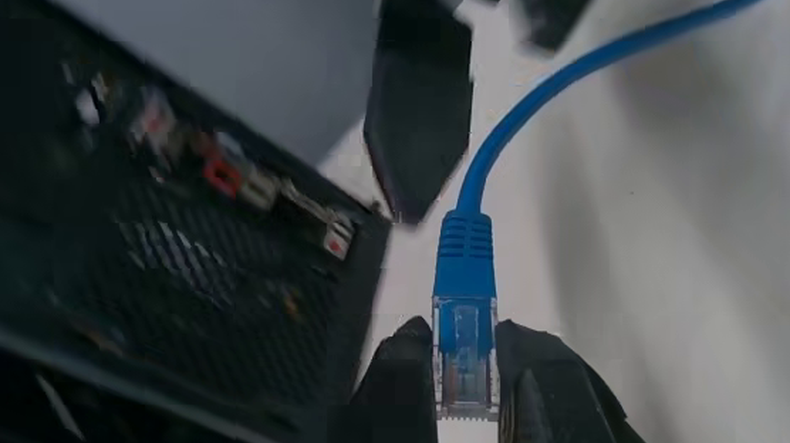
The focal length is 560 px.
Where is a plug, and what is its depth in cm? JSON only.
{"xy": [466, 376], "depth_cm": 9.3}
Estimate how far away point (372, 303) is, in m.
0.361
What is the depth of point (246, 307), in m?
0.299
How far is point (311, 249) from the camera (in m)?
0.345
